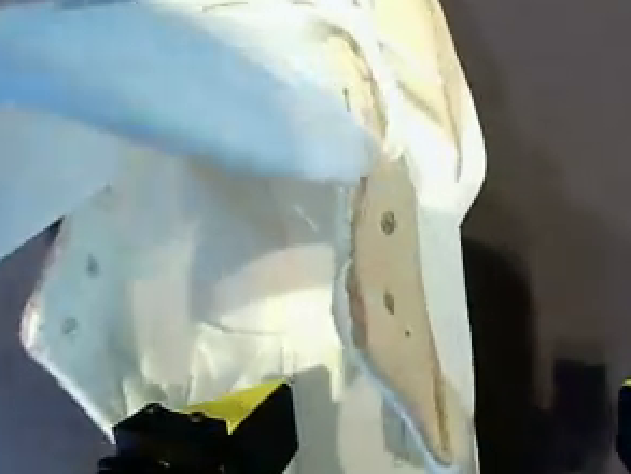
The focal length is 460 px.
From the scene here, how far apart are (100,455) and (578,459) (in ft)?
0.801

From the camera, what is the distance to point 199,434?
80mm

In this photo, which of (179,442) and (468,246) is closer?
(179,442)

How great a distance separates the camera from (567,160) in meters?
0.161

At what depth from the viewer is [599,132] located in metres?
0.157

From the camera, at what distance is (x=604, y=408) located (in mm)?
149

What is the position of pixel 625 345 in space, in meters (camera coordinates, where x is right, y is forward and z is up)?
(0.122, 0.148, -0.046)

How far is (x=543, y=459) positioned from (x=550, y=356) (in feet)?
0.152

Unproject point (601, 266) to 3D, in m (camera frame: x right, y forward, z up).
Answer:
(0.112, 0.154, -0.013)

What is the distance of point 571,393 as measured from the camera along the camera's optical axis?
6.04 inches

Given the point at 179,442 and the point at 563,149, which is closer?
the point at 179,442

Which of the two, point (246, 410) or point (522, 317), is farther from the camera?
point (522, 317)

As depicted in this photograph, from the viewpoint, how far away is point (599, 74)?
159mm

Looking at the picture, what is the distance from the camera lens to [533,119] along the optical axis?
166 mm

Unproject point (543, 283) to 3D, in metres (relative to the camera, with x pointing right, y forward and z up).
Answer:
(0.088, 0.160, -0.019)

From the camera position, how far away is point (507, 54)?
0.171m

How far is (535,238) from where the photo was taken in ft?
0.534

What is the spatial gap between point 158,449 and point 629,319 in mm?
172

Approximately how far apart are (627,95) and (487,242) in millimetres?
92

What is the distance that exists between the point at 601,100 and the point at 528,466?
0.531 ft

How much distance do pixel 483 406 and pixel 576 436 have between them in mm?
43
